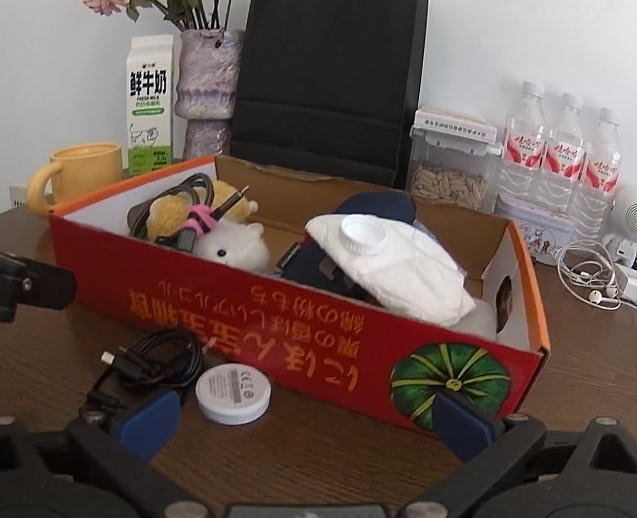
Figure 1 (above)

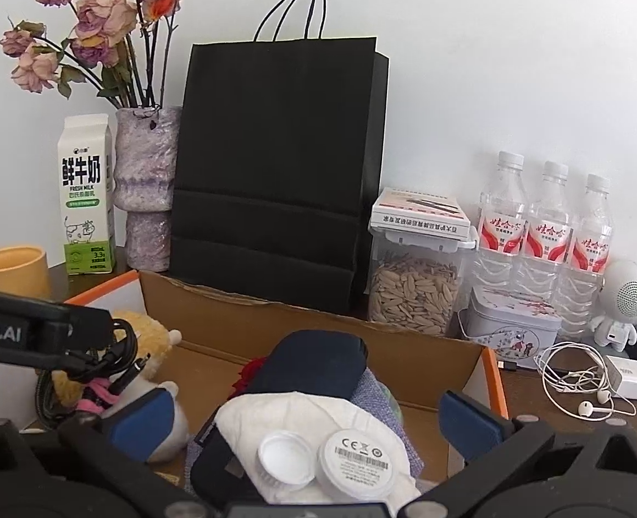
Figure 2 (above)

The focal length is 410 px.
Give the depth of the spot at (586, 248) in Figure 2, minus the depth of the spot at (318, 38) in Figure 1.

-8 centimeters

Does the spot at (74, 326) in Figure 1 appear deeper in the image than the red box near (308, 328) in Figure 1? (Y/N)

Y

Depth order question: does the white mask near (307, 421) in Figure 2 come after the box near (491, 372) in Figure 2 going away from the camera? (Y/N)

N

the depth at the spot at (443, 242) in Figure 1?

39 centimeters

